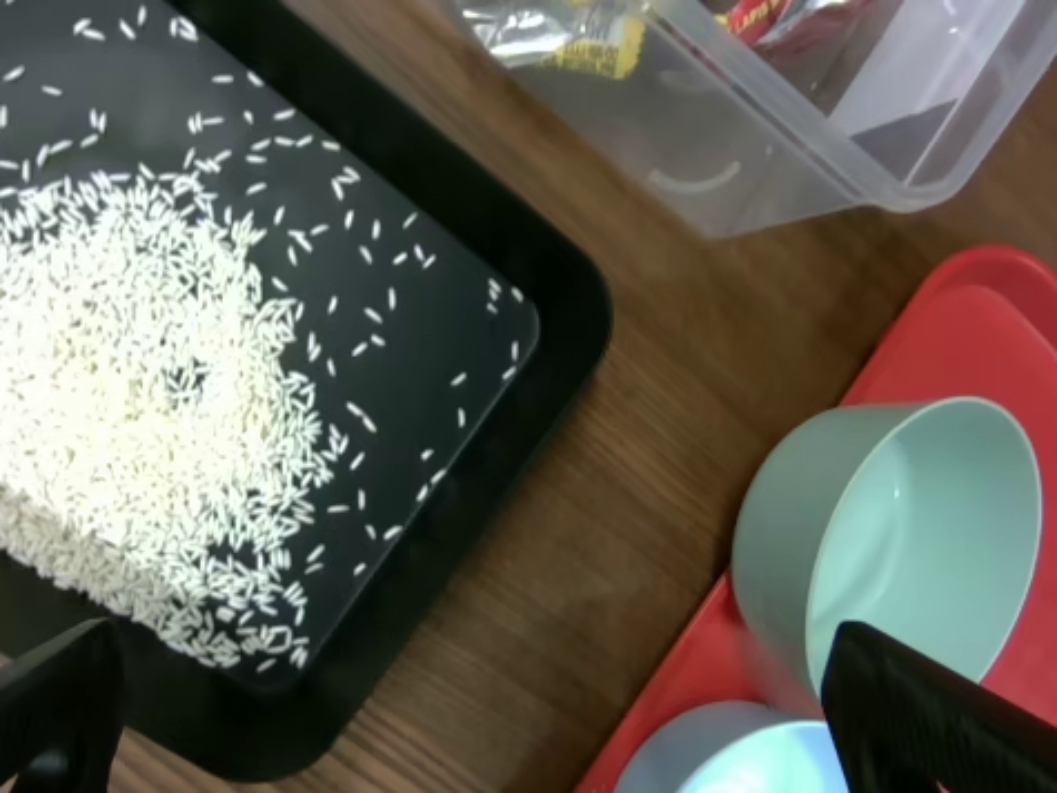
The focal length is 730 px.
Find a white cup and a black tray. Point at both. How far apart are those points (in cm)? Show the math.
White cup: pixel (888, 520), depth ≈ 29.5 cm
Black tray: pixel (250, 727), depth ≈ 22.4 cm
Difference in the image plane ≈ 24.5 cm
Depth difference = 29.5 − 22.4 = 7.1 cm
Straight-line distance = √(difference in the image plane² + depth difference²) = √(24.5² + 7.1²) = 25.5 cm
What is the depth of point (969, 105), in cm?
20.0
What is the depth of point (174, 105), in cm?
22.9
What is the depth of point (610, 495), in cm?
27.2
